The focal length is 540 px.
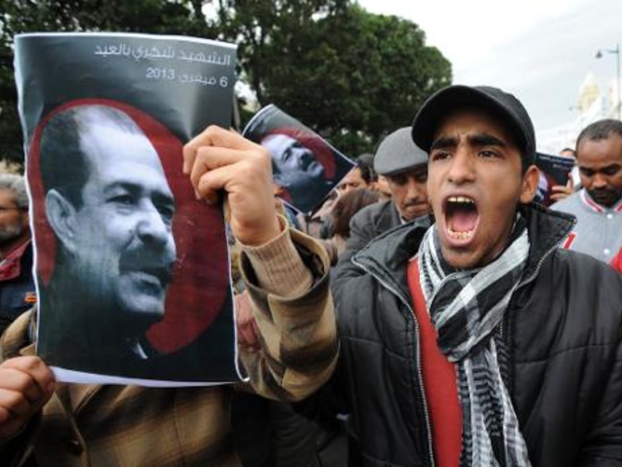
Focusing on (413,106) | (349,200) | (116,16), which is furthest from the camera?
(413,106)

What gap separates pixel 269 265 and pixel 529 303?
72 cm

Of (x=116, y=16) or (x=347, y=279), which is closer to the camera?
(x=347, y=279)

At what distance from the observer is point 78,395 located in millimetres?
1330

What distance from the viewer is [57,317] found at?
3.75 feet

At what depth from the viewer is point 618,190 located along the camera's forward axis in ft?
10.0

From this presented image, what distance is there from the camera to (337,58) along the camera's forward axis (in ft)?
65.0

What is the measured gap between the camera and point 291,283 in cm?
111

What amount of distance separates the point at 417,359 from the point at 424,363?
0.20 ft

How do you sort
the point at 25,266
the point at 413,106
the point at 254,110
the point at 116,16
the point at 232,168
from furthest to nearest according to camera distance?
the point at 413,106 > the point at 254,110 > the point at 116,16 > the point at 25,266 > the point at 232,168

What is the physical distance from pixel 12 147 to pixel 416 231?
42.3 ft

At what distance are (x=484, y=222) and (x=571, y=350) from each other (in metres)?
0.39

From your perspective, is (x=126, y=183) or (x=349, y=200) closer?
(x=126, y=183)

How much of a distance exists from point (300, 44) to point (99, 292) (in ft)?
64.2

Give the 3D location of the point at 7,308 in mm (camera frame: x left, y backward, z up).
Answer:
(1856, -3315, -458)

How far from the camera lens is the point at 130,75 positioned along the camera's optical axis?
1.11 m

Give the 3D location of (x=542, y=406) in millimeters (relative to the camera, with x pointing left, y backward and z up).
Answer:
(-568, -1319, -426)

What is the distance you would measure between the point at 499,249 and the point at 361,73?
880 inches

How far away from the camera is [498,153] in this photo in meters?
1.49

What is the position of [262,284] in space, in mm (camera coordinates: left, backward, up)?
(102, -1127, -107)

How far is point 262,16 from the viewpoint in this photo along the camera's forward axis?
1777 centimetres

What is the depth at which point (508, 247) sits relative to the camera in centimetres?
148
